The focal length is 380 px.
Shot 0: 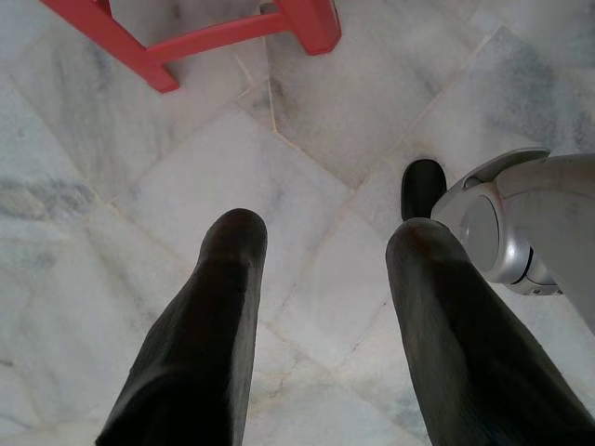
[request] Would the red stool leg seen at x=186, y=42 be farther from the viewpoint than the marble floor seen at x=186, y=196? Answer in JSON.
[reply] {"answer": false}
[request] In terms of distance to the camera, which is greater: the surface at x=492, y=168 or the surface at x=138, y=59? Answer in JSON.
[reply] {"answer": "surface at x=138, y=59"}
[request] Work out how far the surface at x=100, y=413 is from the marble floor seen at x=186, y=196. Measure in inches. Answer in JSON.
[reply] {"answer_in": 19.7}
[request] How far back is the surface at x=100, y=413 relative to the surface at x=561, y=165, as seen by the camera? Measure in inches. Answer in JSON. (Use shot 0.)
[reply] {"answer_in": 21.8}
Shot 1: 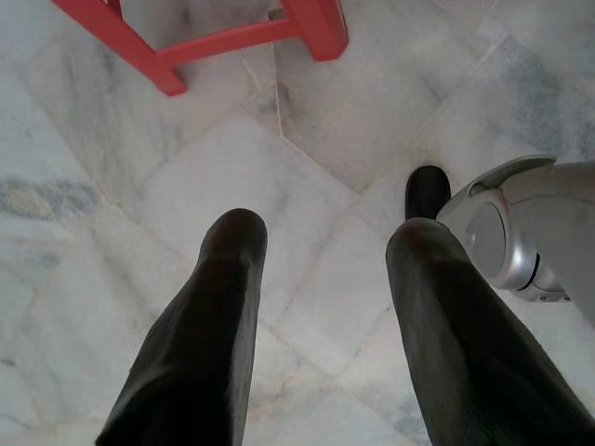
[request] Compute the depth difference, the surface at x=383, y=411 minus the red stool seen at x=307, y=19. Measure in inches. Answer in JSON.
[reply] {"answer_in": 7.3}
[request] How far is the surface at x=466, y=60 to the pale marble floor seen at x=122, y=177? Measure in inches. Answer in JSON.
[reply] {"answer_in": 24.9}
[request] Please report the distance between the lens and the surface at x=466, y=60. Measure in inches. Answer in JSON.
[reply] {"answer_in": 23.1}
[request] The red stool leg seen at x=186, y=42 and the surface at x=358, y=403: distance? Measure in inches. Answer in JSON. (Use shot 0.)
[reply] {"answer_in": 25.8}
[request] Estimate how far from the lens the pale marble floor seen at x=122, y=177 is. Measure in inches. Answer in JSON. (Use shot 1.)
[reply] {"answer_in": 27.6}
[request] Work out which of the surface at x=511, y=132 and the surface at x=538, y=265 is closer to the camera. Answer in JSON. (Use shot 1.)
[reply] {"answer": "surface at x=538, y=265"}
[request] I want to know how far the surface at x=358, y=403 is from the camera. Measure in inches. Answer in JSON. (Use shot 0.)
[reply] {"answer_in": 26.5}
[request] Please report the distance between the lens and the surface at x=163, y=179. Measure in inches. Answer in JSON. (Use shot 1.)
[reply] {"answer_in": 27.0}
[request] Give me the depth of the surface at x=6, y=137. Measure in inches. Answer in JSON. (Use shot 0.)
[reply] {"answer_in": 28.5}
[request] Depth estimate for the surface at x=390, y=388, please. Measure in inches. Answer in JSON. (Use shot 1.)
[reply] {"answer_in": 25.8}
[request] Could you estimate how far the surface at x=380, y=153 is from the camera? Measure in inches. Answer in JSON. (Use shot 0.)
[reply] {"answer_in": 24.4}
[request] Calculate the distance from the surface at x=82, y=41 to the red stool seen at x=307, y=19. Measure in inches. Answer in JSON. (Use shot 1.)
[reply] {"answer_in": 18.3}
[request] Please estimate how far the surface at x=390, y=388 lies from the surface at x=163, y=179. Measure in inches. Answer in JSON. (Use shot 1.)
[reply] {"answer_in": 21.9}
